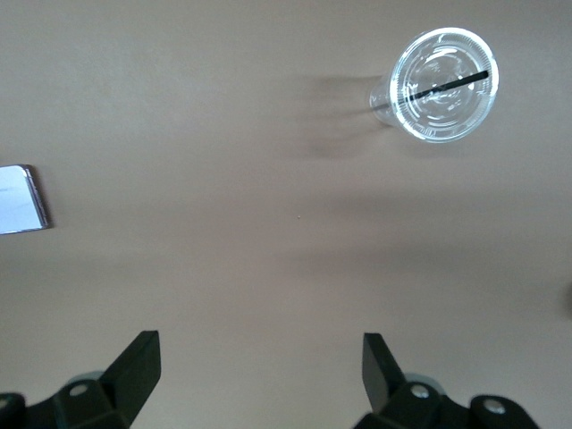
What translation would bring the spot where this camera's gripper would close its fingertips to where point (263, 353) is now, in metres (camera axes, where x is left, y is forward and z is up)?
(0.027, 0.364, -0.151)

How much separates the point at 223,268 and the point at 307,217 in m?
0.140

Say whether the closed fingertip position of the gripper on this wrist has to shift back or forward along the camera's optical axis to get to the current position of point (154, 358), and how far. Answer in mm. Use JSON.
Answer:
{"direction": "back", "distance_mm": 19}

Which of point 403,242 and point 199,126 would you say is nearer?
point 199,126

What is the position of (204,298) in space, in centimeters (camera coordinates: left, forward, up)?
(12.2, 50.3, -12.1)

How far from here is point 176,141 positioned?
1.473 feet

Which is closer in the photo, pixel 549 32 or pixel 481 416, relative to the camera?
pixel 481 416

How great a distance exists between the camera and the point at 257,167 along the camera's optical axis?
1.510 feet

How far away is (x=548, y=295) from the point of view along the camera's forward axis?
52.0cm

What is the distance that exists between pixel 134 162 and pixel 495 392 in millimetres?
659

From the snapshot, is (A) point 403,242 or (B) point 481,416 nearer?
(B) point 481,416

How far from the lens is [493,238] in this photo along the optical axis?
495 mm

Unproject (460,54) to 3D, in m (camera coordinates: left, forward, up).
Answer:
(-0.152, 0.301, 0.142)

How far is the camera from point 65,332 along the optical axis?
509mm

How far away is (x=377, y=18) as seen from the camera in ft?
1.384

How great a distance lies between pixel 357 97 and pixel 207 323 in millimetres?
382

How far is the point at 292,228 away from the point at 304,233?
1.8 centimetres

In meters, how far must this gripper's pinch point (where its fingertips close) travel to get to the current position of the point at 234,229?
0.324

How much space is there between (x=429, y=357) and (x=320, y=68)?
460mm

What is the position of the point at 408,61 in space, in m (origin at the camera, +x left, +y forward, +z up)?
(-0.105, 0.299, 0.135)

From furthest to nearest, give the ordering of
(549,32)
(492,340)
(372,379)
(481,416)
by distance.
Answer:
(492,340), (549,32), (372,379), (481,416)

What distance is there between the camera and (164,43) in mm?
421

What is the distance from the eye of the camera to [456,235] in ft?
1.615

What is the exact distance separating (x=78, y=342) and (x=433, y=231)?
547 mm

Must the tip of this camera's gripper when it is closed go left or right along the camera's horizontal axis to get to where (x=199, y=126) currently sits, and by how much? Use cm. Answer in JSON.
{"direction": "left", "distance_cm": 10.3}

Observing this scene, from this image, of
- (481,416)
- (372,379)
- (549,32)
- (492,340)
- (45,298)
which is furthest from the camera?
(492,340)

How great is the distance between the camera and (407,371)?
1.785ft
